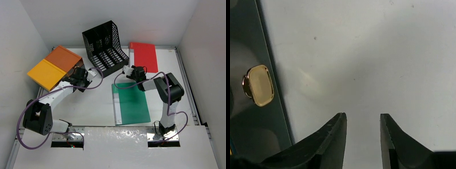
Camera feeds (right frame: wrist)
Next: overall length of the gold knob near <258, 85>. 1.5 inches
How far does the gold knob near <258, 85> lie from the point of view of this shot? 8.2 inches
